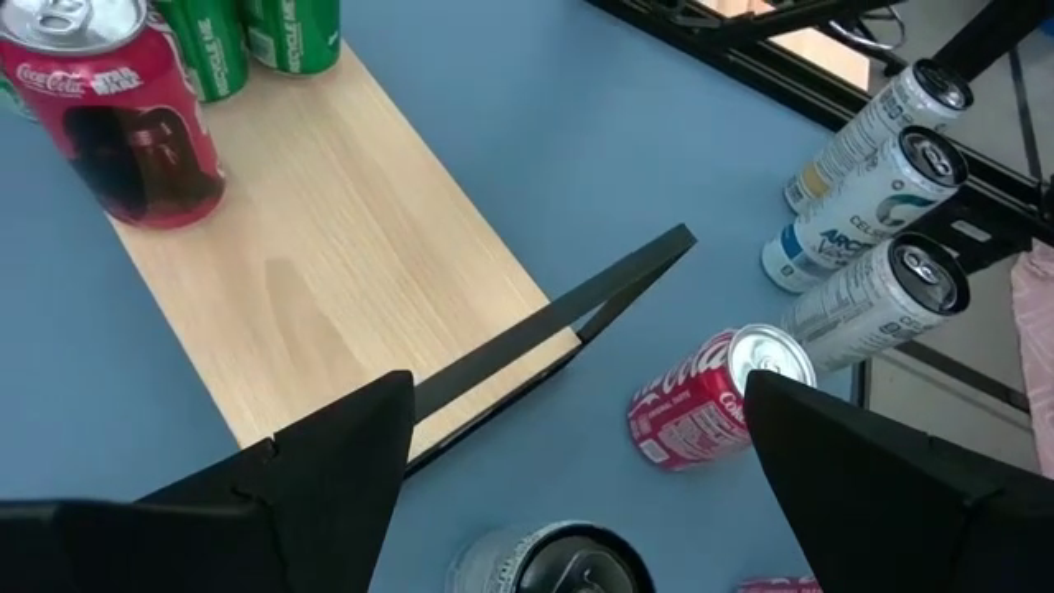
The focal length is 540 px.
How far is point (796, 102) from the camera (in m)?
0.63
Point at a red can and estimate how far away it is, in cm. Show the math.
Location: (142, 122)
Opposite edges: (46, 132), (189, 78)
Size in pixels = √((189 − 46)² + (132 − 78)²) = 153 px
Actual size ≈ 6.9 cm
Distance = focal length × actual size ÷ size in pixels = 540 × 6.9 ÷ 153 = 24.4 cm
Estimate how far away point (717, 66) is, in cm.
62.2
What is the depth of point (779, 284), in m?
0.48
